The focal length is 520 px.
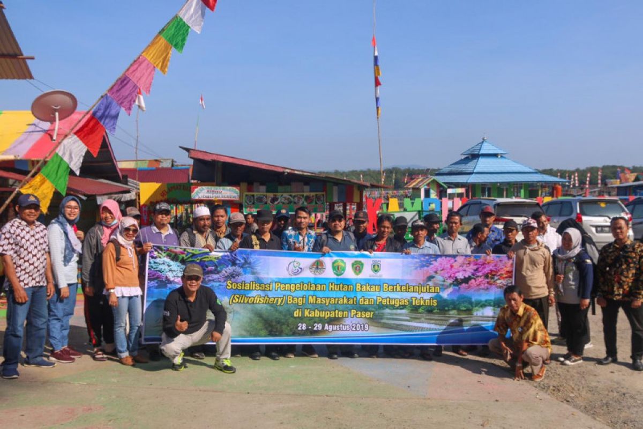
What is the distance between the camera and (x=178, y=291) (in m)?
5.22

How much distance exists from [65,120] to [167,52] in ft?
22.2

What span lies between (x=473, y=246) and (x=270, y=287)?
273 cm

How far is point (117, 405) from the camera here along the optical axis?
4.29 metres

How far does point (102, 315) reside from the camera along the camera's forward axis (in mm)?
5695

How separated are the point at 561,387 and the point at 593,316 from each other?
150 inches

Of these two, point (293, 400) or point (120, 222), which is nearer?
point (293, 400)

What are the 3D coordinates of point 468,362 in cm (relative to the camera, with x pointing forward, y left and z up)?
(576, -163, -164)

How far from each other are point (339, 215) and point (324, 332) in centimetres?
133

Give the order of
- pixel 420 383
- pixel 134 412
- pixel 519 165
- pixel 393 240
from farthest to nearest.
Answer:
pixel 519 165
pixel 393 240
pixel 420 383
pixel 134 412

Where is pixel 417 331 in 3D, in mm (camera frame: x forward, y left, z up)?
(5809, -1071, -1311)

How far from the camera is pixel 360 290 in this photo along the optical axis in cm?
581

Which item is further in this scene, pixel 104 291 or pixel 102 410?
pixel 104 291

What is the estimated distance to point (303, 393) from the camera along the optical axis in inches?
183

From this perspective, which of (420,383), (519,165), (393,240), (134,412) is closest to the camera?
(134,412)

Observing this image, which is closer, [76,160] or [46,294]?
[46,294]

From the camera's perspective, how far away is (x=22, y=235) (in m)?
4.93

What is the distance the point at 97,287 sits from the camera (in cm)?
555

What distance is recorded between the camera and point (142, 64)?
700 cm

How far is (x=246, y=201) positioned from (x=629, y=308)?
11.1m

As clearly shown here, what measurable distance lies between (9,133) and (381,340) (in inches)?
418

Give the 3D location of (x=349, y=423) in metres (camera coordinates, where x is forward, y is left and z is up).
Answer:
(4.00, -0.22, -1.62)

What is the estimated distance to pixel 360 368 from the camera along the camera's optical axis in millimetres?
5438
